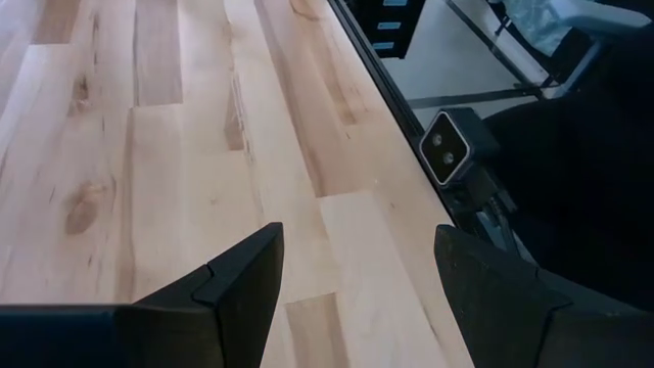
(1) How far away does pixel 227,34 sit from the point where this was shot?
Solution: roughly 356 mm
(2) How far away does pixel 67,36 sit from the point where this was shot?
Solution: roughly 321 mm
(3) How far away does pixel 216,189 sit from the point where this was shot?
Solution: roughly 239 mm
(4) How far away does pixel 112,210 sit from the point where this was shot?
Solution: roughly 220 mm
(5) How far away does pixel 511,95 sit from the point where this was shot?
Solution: roughly 1927 mm
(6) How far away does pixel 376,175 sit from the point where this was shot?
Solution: roughly 265 mm
